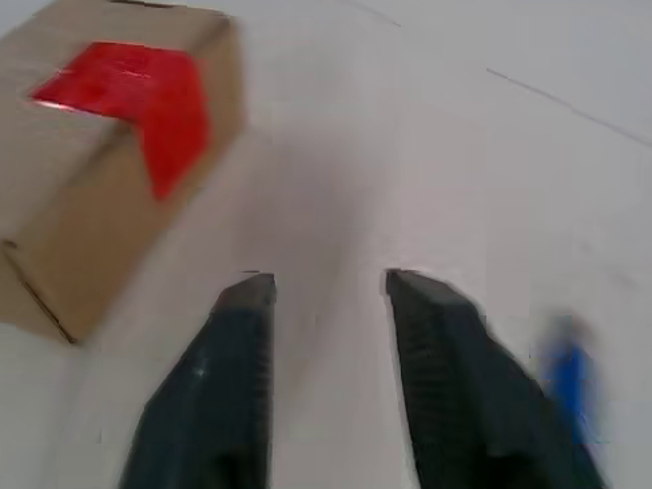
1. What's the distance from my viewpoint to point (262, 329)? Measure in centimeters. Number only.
7.6
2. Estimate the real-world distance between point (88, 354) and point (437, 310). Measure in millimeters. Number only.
158
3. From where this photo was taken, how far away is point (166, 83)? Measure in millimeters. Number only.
209
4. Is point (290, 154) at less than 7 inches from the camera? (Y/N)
N
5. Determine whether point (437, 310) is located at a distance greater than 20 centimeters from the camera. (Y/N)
N
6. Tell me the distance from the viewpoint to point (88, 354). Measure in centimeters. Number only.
19.1
